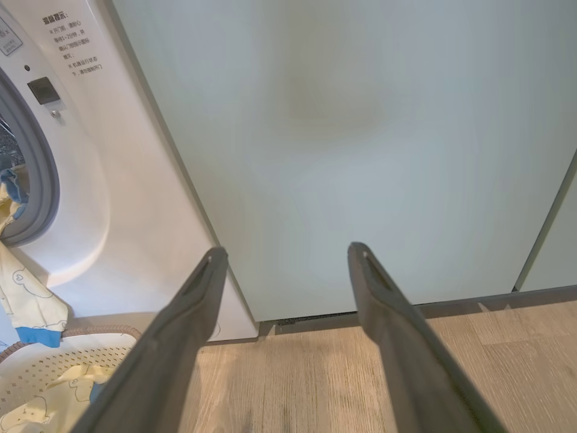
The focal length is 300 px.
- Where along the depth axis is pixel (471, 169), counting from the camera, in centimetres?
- Somewhere near 31.1 cm.
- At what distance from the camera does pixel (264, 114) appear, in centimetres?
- Roughly 27.3 cm from the viewpoint.
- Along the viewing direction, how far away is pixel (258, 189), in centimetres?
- Roughly 32.7 cm.
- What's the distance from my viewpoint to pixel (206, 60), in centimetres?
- It's roughly 24.4 cm from the lens.
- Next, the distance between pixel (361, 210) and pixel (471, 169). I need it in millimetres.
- Looks like 124 mm.
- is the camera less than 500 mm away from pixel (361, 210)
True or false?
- True
